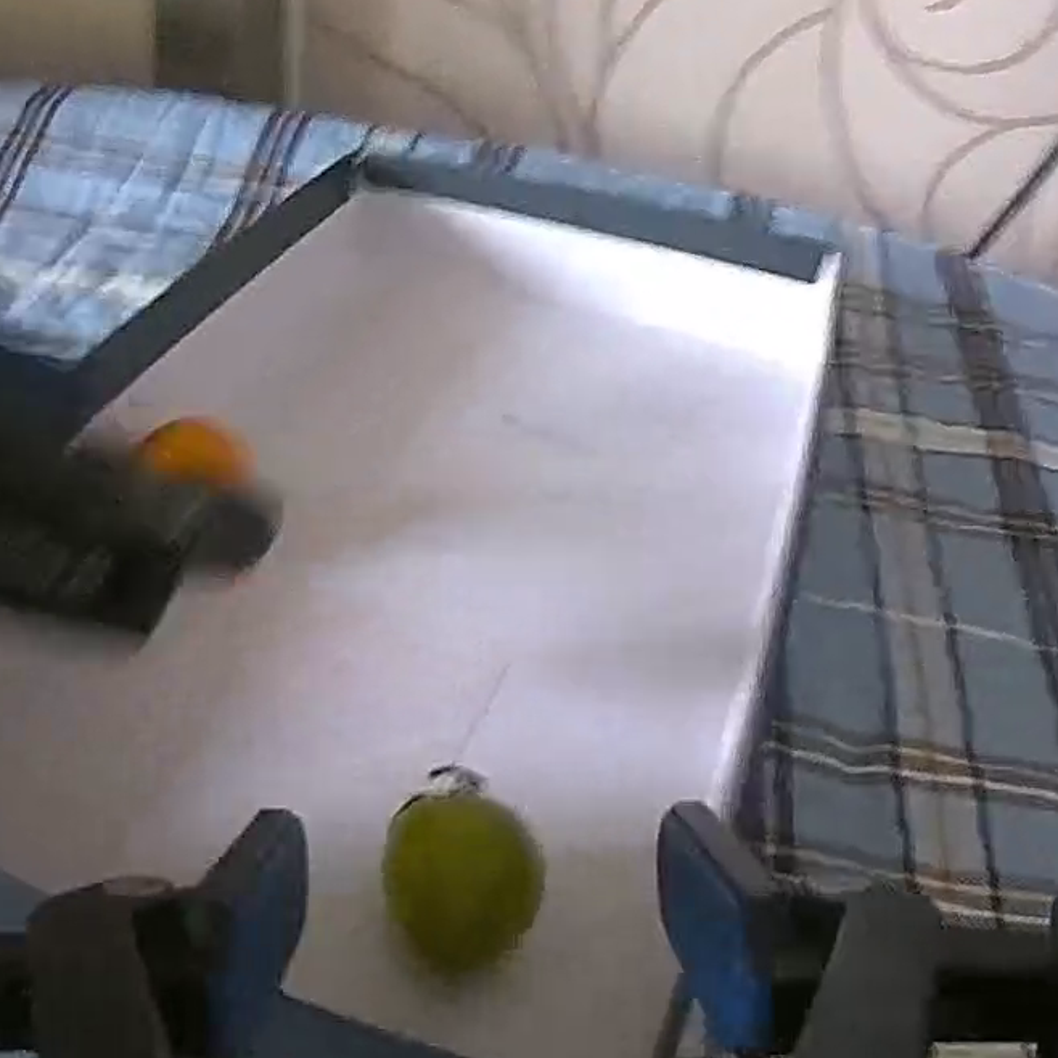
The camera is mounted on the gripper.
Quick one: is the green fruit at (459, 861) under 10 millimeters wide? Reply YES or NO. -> NO
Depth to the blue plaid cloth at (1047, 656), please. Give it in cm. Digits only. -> 28.3
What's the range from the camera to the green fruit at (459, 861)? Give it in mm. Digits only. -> 190
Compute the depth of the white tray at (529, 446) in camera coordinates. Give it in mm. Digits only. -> 329
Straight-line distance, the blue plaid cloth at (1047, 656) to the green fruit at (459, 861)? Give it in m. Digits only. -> 0.177
